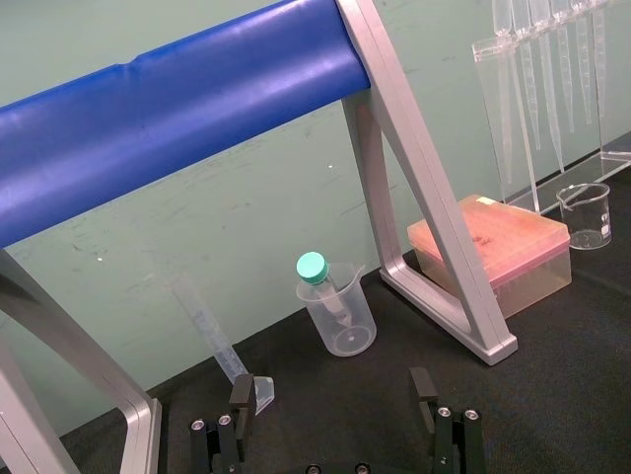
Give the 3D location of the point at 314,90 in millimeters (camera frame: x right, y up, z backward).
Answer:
(-3, 92, -246)

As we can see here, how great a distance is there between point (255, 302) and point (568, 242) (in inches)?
22.00

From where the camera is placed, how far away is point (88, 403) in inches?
28.82

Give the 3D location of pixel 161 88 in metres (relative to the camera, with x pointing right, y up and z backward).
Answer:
(-0.096, 0.090, -0.236)

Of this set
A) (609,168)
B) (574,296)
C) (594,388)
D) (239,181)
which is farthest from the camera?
(239,181)

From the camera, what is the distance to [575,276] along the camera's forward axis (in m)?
0.304

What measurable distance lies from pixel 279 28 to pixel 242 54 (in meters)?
0.028

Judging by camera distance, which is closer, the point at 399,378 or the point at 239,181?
the point at 399,378

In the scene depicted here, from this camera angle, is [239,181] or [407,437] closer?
[407,437]

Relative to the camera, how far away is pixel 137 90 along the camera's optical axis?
235 millimetres

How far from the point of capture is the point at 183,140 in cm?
24.1

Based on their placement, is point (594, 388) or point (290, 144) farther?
point (290, 144)

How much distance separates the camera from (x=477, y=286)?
254mm

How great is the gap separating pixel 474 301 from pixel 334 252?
488 millimetres

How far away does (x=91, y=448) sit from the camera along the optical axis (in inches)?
15.22

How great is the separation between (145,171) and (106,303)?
536mm

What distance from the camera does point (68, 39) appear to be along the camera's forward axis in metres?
0.529

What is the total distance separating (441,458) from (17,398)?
0.266 meters

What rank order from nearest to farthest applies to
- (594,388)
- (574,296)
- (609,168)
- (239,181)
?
1. (594,388)
2. (574,296)
3. (609,168)
4. (239,181)

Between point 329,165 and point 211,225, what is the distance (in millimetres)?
227

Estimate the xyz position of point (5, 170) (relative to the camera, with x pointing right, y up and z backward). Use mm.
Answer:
(-187, 40, -231)

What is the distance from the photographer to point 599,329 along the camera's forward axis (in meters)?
0.258

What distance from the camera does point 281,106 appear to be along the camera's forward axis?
0.247 metres
